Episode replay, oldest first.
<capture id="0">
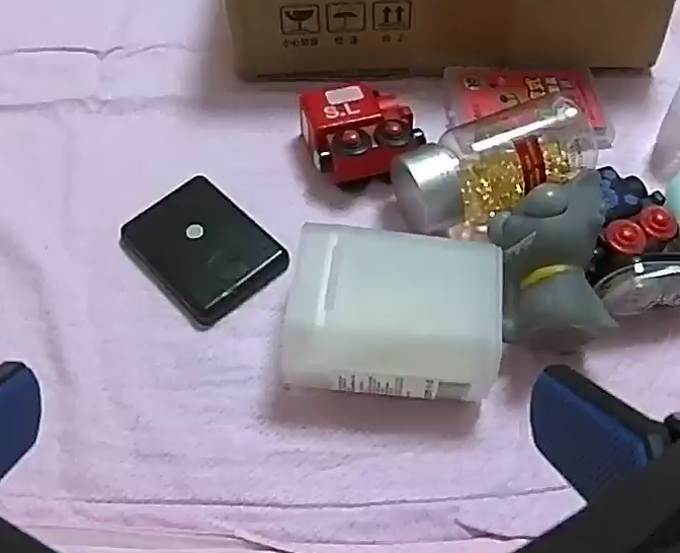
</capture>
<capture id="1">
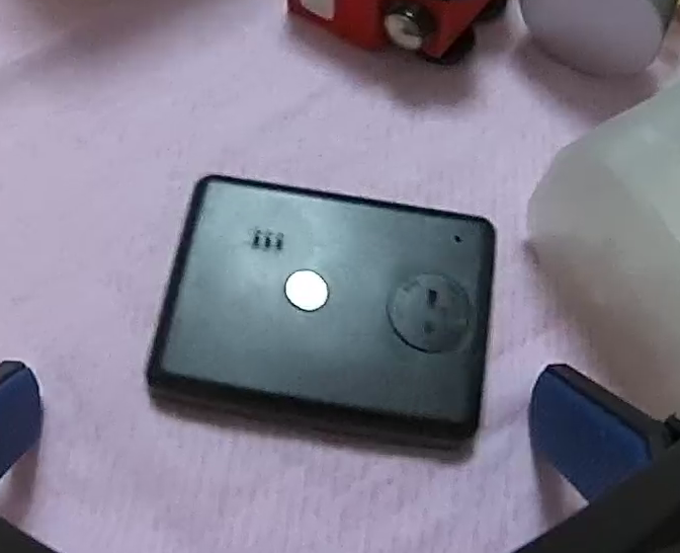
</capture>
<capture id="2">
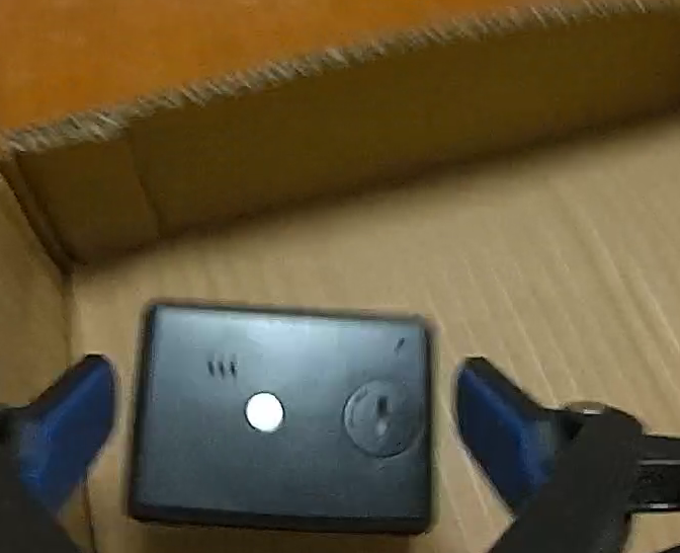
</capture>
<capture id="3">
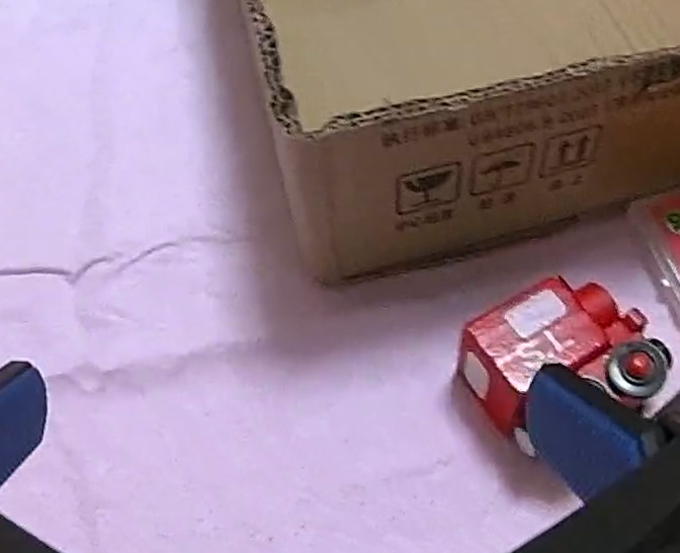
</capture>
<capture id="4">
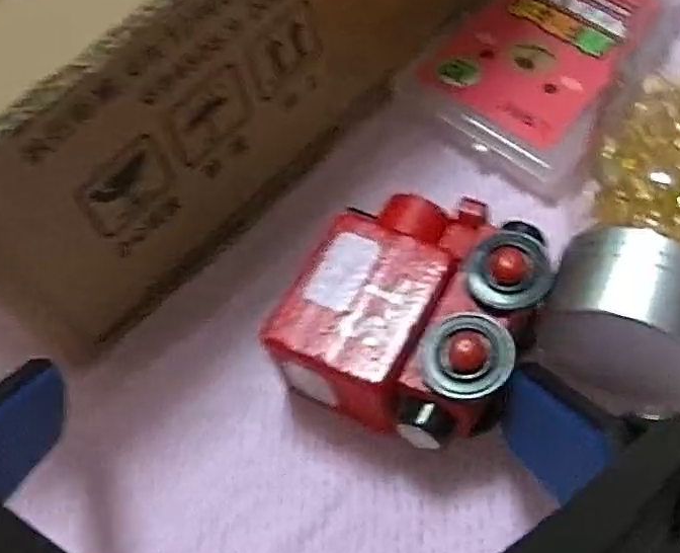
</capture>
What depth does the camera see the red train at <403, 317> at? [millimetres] 150 millimetres
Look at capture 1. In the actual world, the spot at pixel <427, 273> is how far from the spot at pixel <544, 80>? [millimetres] 70 millimetres
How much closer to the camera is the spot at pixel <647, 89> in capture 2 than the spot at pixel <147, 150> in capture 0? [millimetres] 131 millimetres
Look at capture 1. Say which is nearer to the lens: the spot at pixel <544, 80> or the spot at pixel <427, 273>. the spot at pixel <427, 273>
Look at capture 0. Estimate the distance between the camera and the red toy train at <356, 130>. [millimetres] 356 millimetres
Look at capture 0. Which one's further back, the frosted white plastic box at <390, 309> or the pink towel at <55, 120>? the pink towel
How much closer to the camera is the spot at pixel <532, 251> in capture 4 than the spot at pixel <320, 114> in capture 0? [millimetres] 203 millimetres
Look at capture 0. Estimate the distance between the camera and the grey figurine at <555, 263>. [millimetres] 296 millimetres
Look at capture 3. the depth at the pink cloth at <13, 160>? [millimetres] 293 millimetres
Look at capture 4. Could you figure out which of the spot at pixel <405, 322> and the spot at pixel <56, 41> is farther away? the spot at pixel <56, 41>
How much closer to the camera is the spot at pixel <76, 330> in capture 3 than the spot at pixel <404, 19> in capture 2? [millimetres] 56 millimetres
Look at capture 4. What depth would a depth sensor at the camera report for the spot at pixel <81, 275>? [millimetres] 158 millimetres
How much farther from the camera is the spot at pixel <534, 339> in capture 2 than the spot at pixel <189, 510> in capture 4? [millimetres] 57 millimetres
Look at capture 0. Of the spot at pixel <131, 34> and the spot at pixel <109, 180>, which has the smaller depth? the spot at pixel <109, 180>
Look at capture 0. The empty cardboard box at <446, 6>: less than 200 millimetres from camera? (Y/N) N
